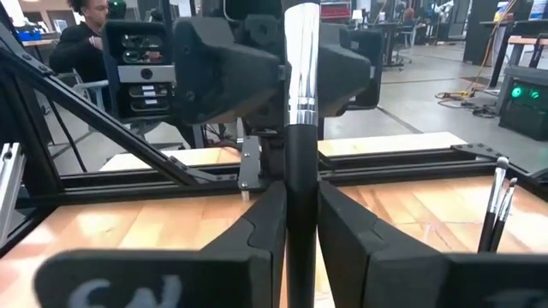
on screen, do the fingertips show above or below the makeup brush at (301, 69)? below
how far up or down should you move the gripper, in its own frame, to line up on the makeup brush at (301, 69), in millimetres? 49 up
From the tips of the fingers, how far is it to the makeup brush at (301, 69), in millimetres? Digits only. 50
